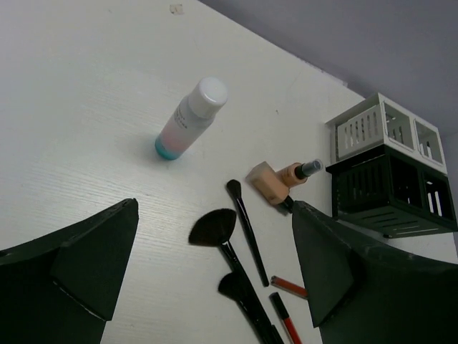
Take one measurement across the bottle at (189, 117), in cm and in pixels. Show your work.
Physical span ≈ 4.0 cm
Edges: (178, 107), (203, 131)
Span in pixels = √((203 − 178)² + (131 − 107)²) = 35 px
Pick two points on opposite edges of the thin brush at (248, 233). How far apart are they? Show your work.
Physical span ≈ 17.1 cm
Edges: (231, 180), (266, 286)
Span in pixels = √((266 − 231)² + (286 − 180)²) = 112 px
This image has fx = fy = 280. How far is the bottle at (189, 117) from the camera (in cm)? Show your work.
Distance from the camera = focal length × physical span ÷ span in pixels = 280 × 4.0 ÷ 35 = 32.0 cm
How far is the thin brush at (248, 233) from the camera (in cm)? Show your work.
Distance from the camera = focal length × physical span ÷ span in pixels = 280 × 17.1 ÷ 112 = 42.8 cm
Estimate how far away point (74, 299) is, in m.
0.089
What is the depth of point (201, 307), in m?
0.377
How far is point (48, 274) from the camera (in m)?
0.076
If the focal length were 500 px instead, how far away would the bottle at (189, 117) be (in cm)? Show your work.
Distance from the camera = focal length × physical span ÷ span in pixels = 500 × 4.0 ÷ 35 = 57.1 cm
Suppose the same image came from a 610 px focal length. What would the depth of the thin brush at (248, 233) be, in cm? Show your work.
Distance from the camera = focal length × physical span ÷ span in pixels = 610 × 17.1 ÷ 112 = 93.1 cm
